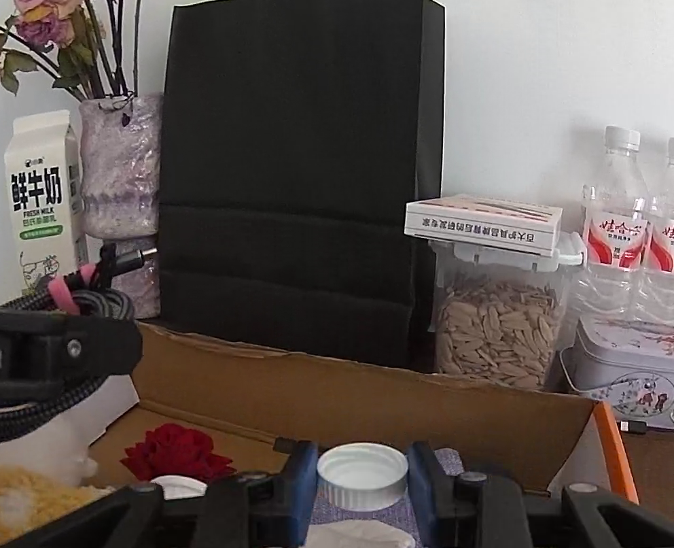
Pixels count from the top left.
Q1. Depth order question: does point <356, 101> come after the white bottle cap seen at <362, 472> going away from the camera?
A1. yes

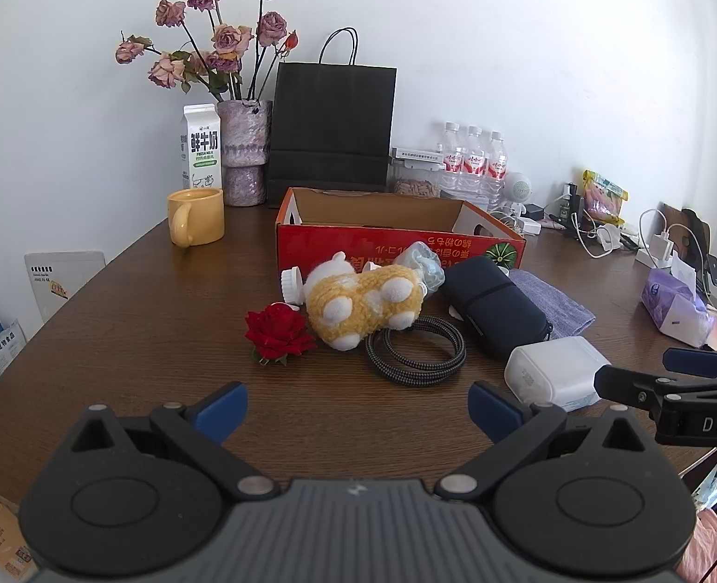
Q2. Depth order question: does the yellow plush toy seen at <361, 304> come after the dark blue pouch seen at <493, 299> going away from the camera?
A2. no

